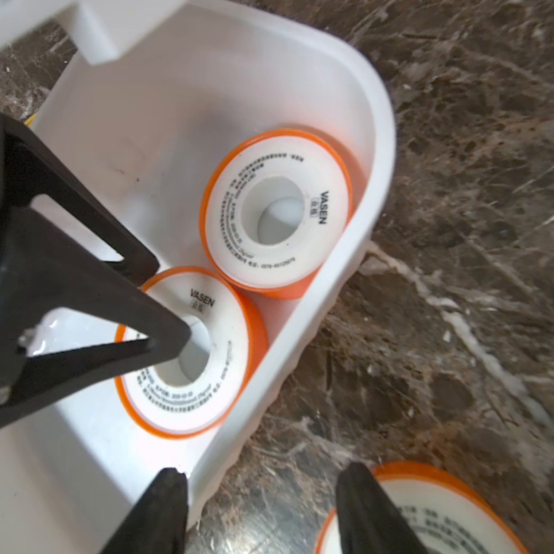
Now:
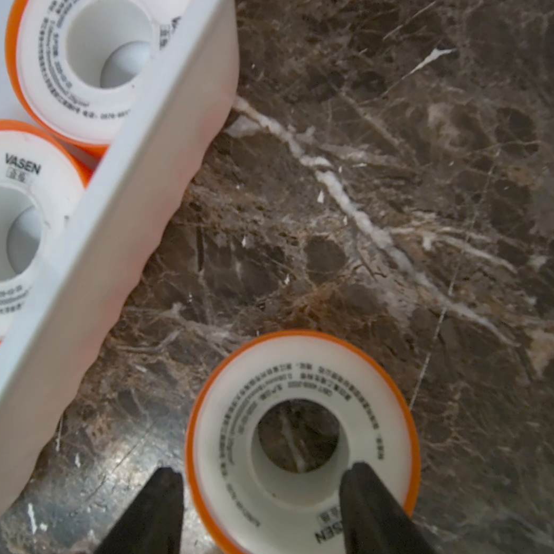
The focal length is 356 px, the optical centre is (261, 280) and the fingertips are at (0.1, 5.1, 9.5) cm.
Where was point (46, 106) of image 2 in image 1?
[222, 256]
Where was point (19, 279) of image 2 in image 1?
[192, 386]
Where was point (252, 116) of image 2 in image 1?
[381, 258]
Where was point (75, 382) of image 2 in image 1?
[222, 476]
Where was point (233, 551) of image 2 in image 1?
out of view
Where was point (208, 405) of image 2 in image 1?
[334, 530]
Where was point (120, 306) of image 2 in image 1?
[262, 415]
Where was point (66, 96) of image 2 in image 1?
[237, 250]
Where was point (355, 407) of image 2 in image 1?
out of view
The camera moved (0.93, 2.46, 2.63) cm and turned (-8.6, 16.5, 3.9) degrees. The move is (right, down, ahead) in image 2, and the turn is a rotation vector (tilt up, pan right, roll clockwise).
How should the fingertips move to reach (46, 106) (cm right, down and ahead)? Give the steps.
In image 1: (222, 256)
Lens distortion: small, but non-square pixels can throw off triangulation
Depth by eye ≈ 12.2 cm
Right of the camera ≈ -7.4 cm
Down from the camera ≈ -5.6 cm
From the fingertips = (right, down, depth) - fingertips = (-7.4, -5.6, 12.2) - (0.1, 5.1, 9.5) = (-7.5, -10.7, 2.7) cm
Between the fingers? no
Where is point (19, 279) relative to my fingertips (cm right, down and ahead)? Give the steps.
In image 1: (192, 386)
Lens distortion: small, but non-square pixels can throw off triangulation
Depth by eye ≈ 12.0 cm
Right of the camera = (x - centre x) * depth / focal length = (19 - 261) * 12.0 / 356 = -8.2 cm
Down from the camera = (y - centre y) * depth / focal length = (279 - 280) * 12.0 / 356 = 0.0 cm
From the fingertips = (right, down, depth) - fingertips = (-8.2, 0.0, 12.0) - (0.1, 5.1, 9.5) = (-8.3, -5.1, 2.5) cm
Between the fingers? no
